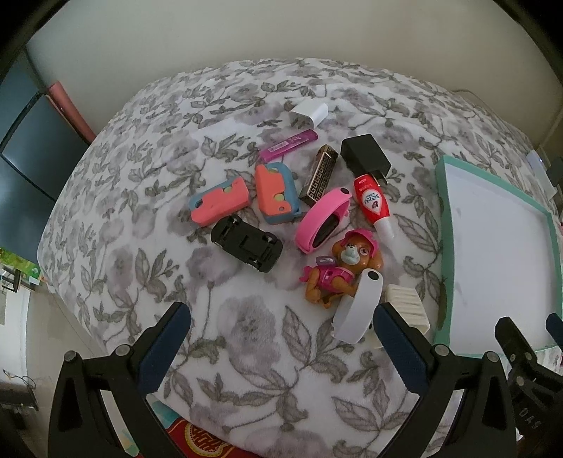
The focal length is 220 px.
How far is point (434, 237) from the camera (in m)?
0.199
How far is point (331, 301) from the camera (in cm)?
18.8
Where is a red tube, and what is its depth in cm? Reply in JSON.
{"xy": [370, 197], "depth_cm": 20.7}
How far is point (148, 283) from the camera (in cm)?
22.6
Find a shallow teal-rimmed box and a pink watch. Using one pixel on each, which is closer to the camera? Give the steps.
Shallow teal-rimmed box: at (444, 315), depth: about 15.3 cm
Pink watch: at (325, 215), depth: about 17.4 cm
Comparison: 15.3 < 17.4
Answer: shallow teal-rimmed box
